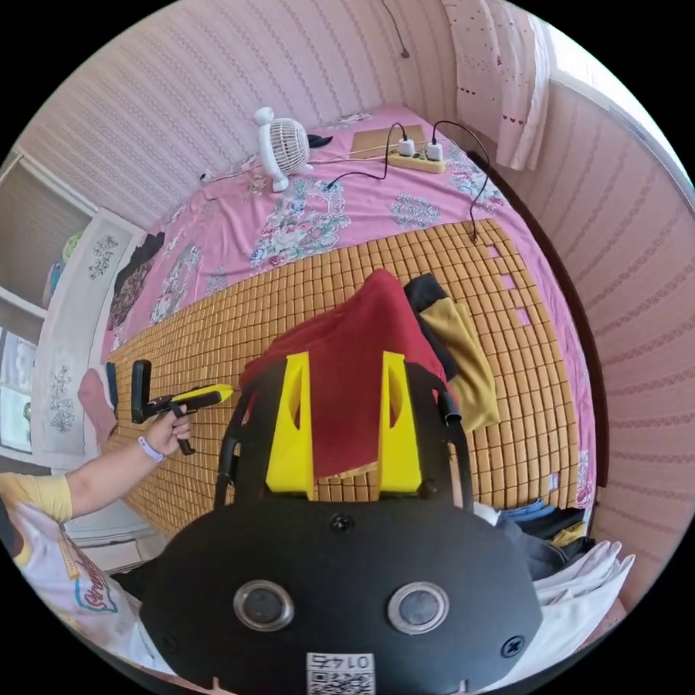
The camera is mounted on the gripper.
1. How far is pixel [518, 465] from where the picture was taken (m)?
0.277 meters
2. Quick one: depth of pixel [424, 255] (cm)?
44.7 centimeters
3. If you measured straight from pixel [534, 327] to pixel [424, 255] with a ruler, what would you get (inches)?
11.0 inches
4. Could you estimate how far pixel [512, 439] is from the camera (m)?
0.295 meters
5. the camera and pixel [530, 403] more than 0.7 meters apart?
no
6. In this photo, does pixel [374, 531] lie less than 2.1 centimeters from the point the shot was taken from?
no
